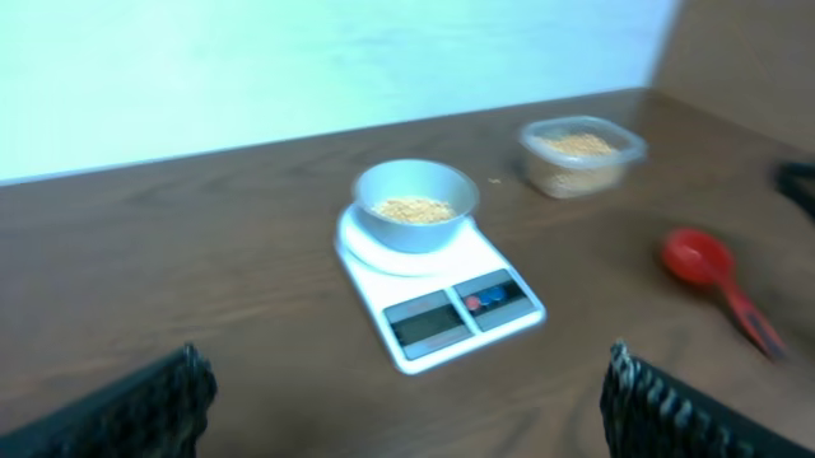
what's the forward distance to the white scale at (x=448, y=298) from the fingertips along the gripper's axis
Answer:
24.7 cm
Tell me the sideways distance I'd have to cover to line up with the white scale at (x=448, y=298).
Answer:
Right: 3.5 cm
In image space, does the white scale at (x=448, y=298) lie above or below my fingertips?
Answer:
Above
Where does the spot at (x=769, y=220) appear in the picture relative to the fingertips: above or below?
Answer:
Above
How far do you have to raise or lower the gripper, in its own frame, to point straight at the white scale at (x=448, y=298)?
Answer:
Down: 15.5 cm
